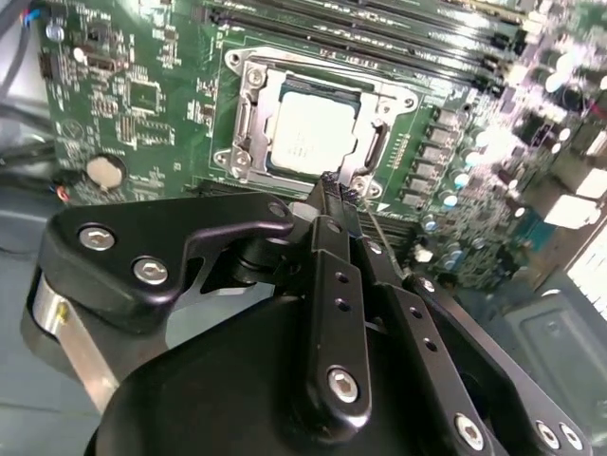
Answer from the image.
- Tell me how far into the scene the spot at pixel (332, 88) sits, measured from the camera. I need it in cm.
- 19.3 centimeters or so.
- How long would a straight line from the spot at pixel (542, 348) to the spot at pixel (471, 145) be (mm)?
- About 116 millimeters apart.
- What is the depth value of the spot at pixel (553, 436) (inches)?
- About 3.0 inches.
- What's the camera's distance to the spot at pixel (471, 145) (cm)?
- The camera is 21.3 centimeters from the spot at pixel (471, 145).
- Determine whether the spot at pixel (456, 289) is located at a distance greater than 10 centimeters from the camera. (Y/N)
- Y
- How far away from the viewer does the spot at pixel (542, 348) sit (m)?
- The spot at pixel (542, 348) sits about 0.199 meters away.
